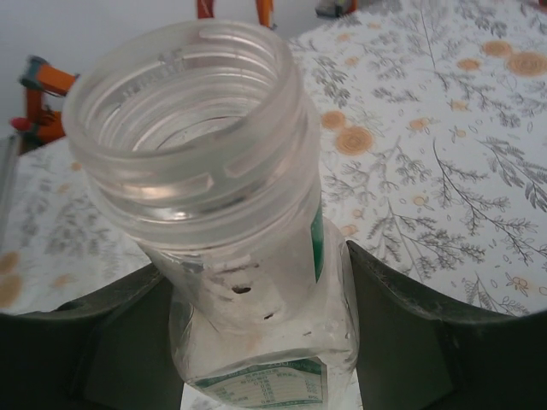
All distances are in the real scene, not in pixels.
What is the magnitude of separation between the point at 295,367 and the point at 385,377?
0.027 meters

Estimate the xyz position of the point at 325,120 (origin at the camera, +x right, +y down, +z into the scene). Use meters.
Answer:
(0.057, -0.095, 0.382)

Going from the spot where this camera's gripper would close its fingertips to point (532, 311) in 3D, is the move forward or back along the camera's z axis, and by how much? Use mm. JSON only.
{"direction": "forward", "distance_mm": 82}

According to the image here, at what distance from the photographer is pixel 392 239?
28.4 centimetres

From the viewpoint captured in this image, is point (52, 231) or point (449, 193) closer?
point (449, 193)

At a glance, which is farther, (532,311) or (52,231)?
(52,231)

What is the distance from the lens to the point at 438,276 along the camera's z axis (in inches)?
10.19

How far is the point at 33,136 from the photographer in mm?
541

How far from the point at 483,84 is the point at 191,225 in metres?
0.393

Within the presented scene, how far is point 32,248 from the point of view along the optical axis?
38.4 centimetres

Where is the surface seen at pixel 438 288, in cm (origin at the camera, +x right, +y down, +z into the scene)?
(12.4, 6.4, 25.4)

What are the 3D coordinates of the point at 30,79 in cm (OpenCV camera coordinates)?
(-35.4, -17.9, 48.1)

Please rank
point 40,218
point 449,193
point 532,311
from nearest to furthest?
1. point 532,311
2. point 449,193
3. point 40,218

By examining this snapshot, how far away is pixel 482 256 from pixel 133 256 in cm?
31.6

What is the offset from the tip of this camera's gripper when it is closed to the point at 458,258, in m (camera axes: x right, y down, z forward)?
(0.146, 0.024, 0.113)

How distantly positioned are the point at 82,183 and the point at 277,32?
37.6 centimetres

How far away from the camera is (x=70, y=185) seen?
431 millimetres

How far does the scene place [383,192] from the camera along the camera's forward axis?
1.022 ft

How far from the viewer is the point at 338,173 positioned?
0.336 meters

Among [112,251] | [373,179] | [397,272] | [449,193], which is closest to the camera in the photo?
[397,272]

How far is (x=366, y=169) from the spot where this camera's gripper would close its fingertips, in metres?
0.210

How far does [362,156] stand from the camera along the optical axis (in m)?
0.340

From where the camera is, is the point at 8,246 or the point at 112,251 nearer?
the point at 112,251

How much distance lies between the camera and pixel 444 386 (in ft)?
0.207

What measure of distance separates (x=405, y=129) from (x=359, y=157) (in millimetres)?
58

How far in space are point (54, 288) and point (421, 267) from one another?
35.6cm

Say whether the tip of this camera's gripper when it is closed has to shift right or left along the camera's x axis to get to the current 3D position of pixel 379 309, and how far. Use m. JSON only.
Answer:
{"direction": "right", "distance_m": 0.031}
